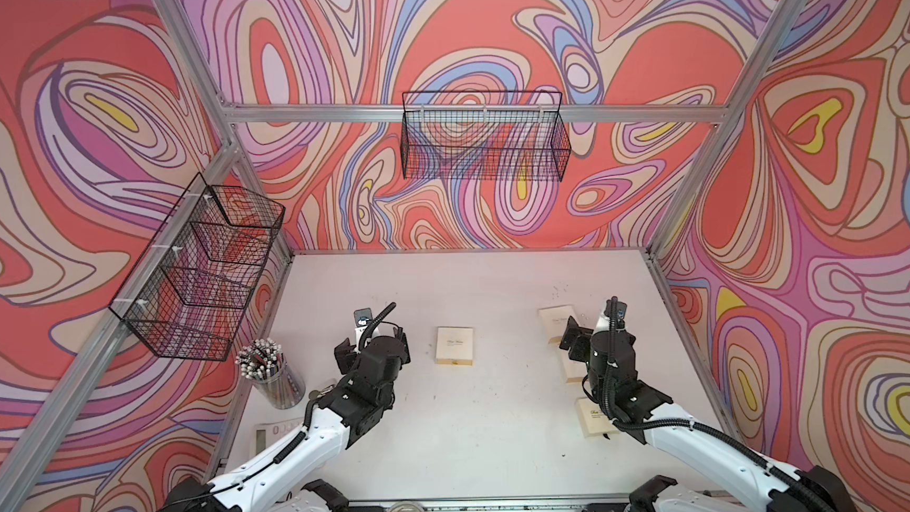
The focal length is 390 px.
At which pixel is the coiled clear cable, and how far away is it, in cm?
(404, 503), 75.7 cm
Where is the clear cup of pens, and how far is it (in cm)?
(264, 361), 77.7 cm
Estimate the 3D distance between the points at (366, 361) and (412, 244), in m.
0.684
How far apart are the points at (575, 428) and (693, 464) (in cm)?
35.6
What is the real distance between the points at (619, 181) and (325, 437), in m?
0.987
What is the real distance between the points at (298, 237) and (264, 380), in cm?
56.2
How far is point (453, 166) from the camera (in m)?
1.049
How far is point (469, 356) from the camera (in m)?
0.947
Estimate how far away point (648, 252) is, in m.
1.254
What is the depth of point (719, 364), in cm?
98.0
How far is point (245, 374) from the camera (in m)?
0.767
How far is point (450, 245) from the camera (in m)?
1.257
